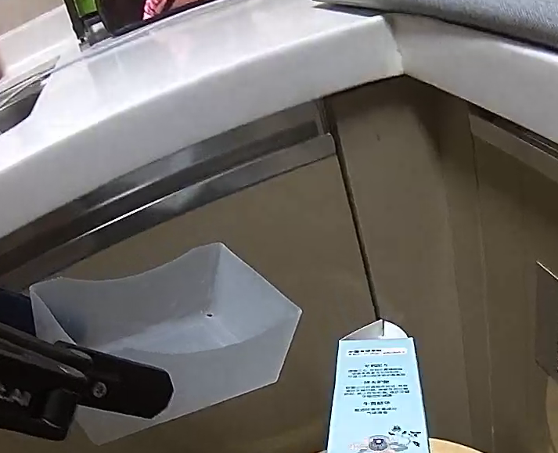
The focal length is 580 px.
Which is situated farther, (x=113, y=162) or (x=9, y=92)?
(x=9, y=92)

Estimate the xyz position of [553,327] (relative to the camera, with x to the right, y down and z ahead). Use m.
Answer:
(0.164, 0.057, 0.319)

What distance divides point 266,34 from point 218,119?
0.284 feet

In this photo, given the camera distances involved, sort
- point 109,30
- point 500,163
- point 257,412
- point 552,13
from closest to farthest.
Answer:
point 552,13 < point 500,163 < point 257,412 < point 109,30

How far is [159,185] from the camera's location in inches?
13.72

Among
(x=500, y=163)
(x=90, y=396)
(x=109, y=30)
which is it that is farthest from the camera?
(x=109, y=30)

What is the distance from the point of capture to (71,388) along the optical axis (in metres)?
0.150

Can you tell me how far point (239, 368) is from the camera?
23.7 centimetres

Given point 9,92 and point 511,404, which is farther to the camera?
point 9,92

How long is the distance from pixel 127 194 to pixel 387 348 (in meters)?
0.212

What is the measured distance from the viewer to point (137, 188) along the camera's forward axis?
1.134 ft

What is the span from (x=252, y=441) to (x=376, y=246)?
196 mm

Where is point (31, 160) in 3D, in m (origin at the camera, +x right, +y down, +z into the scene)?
(-0.141, -0.042, 0.312)

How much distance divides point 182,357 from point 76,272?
0.164 meters

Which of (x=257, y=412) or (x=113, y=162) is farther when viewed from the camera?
(x=257, y=412)

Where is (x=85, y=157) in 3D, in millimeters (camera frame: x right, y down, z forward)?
(-110, -42, 321)

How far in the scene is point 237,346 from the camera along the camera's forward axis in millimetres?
240

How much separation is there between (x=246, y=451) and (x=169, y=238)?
0.693 feet

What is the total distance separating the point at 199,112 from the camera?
13.02 inches

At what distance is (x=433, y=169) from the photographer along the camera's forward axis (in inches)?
15.73

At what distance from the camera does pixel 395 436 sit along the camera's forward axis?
0.140m

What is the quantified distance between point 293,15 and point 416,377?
0.327 m

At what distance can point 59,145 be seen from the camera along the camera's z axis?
31.5 cm
